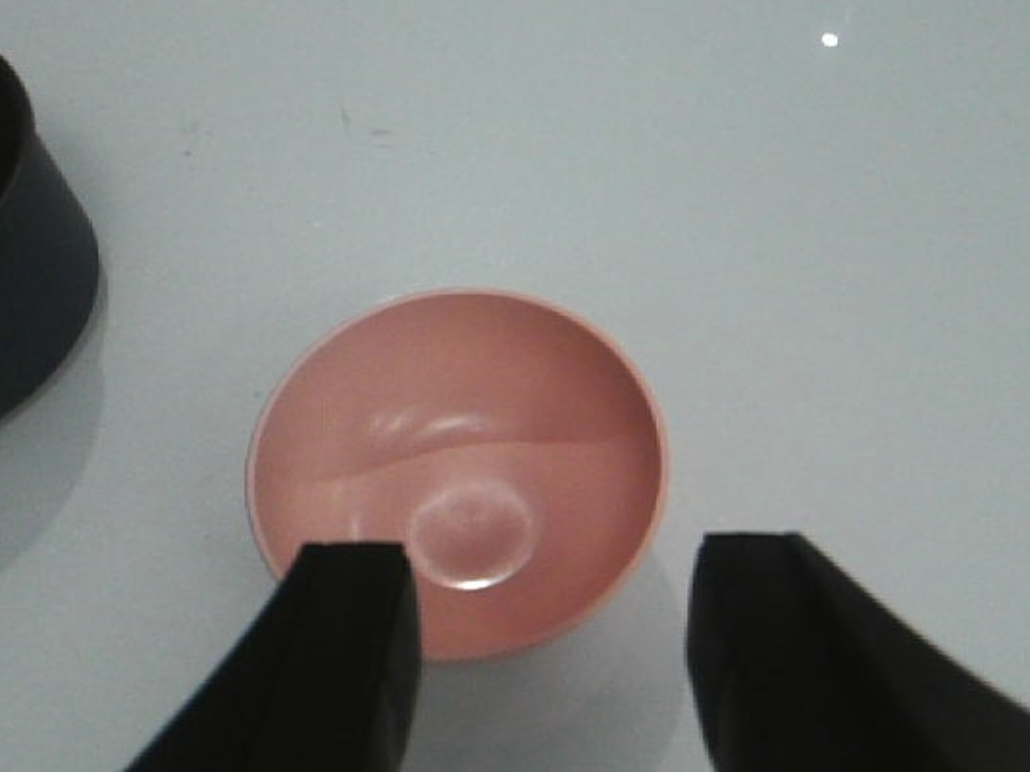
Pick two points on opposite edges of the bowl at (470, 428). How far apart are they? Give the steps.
Physical span ≈ 13.4 cm
Edges: (288, 370), (638, 561)
Span in the image = √((638 - 288)² + (561 - 370)²) = 399 px
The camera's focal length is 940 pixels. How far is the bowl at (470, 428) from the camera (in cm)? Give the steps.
Depth = focal length × physical span / span in the image = 940 × 13.4 / 399 = 31.6 cm
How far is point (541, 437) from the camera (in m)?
0.347
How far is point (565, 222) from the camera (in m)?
0.439
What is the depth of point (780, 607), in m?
0.101
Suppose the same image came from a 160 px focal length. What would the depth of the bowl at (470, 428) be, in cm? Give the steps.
Depth = focal length × physical span / span in the image = 160 × 13.4 / 399 = 5.4 cm
